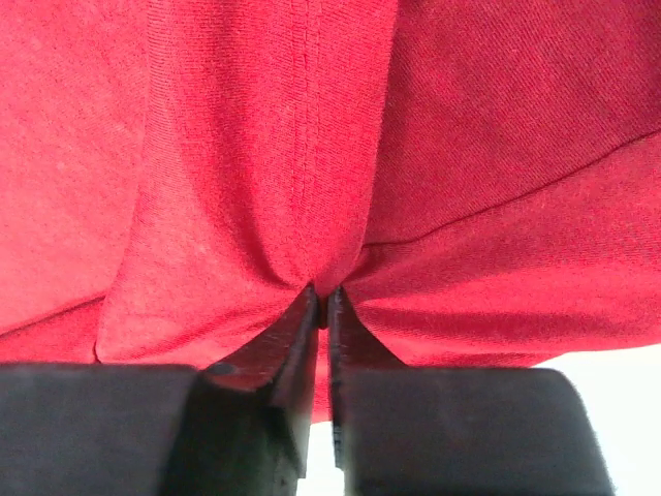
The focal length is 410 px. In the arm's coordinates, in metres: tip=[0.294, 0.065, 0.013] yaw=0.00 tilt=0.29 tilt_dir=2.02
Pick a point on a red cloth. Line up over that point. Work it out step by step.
Red cloth: pixel (448, 159)
Spot straight below the gripper: (326, 287)
Error right in the picture ≈ 0.037 m
Error up in the picture ≈ 0.053 m
Picture right, in the arm's axes = (cos(yaw), sin(yaw)) = (cos(0.00), sin(0.00)) = (1.000, 0.000)
Picture up, in the arm's axes = (-sin(yaw), cos(yaw)) = (0.000, 1.000)
Move = error right × picture right + error up × picture up = 0.037 × (1.000, 0.000) + 0.053 × (0.000, 1.000) = (0.037, 0.053) m
New position = tip + move = (0.294, 0.065) + (0.037, 0.053) = (0.331, 0.118) m
Distance to move = √(0.037² + 0.053²) = 0.065 m
Already lined up (within 0.02 m)? 0.065 ≥ 0.02, so no
